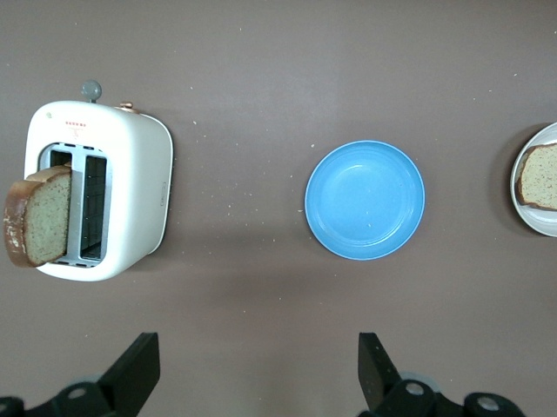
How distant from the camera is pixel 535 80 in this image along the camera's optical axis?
1.816 ft

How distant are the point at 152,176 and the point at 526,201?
600 mm

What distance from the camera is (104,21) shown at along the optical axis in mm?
523

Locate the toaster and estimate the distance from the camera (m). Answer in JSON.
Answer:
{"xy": [130, 200], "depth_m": 0.414}

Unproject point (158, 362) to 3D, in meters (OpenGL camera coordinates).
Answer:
(-0.056, -0.068, -0.152)

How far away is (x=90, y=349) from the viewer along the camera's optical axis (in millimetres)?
609

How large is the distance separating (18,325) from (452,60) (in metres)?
0.875

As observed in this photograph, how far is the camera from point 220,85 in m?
0.543

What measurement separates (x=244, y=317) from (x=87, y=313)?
281 mm

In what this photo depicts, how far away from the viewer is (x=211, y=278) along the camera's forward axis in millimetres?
593

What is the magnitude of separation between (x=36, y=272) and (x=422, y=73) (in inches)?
29.10

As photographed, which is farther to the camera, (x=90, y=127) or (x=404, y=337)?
(x=404, y=337)

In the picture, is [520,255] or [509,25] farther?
[520,255]

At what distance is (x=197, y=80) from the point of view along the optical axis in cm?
54.1

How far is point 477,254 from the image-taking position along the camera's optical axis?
0.598 m

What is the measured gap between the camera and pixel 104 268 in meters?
0.418

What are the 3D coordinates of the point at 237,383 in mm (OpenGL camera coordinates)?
(-83, -320, -626)
